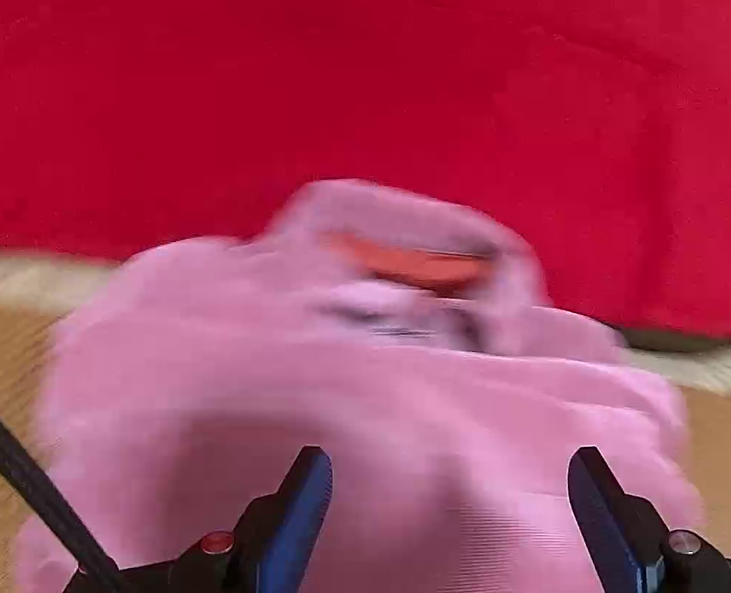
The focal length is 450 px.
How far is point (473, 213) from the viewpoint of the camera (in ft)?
1.284

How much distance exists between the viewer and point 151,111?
1.329 feet

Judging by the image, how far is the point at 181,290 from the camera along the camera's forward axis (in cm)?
33.3

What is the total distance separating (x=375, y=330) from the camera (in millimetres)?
348

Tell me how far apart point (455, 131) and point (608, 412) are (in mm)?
286

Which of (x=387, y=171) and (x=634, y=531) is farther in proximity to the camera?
(x=387, y=171)

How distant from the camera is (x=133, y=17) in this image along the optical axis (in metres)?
0.373

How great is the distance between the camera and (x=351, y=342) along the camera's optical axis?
315 millimetres

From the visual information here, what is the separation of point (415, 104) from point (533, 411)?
29.6cm

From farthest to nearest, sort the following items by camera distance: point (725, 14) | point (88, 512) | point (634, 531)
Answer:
1. point (725, 14)
2. point (88, 512)
3. point (634, 531)

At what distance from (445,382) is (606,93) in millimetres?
331

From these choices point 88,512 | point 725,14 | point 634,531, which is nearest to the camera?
point 634,531

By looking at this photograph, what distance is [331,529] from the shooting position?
0.209 m

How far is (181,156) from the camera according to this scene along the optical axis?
41.8 cm

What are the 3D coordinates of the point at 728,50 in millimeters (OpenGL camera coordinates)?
(399, 306, -336)

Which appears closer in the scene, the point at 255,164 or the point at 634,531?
the point at 634,531

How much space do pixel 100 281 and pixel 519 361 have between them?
1.230 feet

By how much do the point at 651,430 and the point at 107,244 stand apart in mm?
532

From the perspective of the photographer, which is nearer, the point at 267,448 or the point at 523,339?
the point at 267,448

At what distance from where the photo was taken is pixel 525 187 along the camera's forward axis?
41.0 centimetres

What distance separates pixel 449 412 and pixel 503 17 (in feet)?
1.191

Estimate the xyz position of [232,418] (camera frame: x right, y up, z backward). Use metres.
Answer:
(-0.081, -0.070, -0.253)

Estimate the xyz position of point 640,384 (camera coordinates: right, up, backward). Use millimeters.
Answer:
(227, -72, -319)
